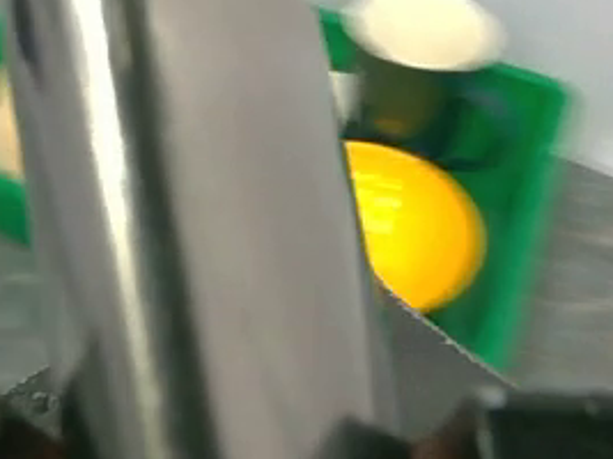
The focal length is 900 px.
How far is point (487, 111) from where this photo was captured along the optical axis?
499 millimetres

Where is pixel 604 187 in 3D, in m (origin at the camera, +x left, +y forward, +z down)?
(-0.201, 0.614, -0.030)

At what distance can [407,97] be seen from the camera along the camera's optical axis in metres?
0.515

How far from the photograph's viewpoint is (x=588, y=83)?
62.0 cm

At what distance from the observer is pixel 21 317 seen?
1.628 ft

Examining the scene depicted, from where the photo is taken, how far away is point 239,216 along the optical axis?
8.2 centimetres

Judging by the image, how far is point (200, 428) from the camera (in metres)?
0.073

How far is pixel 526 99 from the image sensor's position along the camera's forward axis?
589mm

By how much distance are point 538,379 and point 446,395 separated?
0.443 metres

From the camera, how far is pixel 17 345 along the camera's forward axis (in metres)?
0.485

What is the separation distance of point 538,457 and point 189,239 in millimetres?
50

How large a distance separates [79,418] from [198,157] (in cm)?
2.5

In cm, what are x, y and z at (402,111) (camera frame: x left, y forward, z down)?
(-5.6, 52.5, -7.0)

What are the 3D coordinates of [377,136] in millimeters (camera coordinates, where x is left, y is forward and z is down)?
(-43, 547, -57)

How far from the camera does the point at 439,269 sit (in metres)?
0.493
